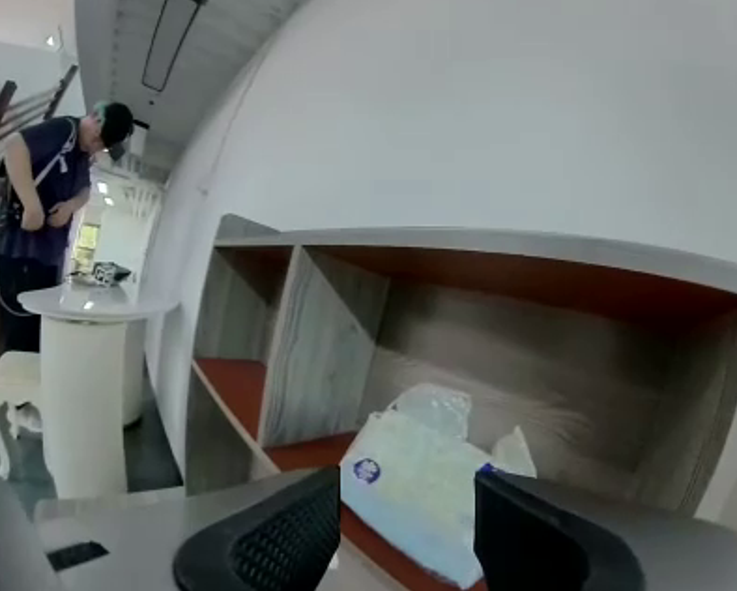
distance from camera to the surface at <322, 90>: 26.1 inches
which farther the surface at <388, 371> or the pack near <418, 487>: the surface at <388, 371>
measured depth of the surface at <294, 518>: 2.6 inches
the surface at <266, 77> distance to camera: 45.8 inches
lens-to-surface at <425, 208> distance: 13.7 inches
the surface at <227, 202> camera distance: 38.5 inches
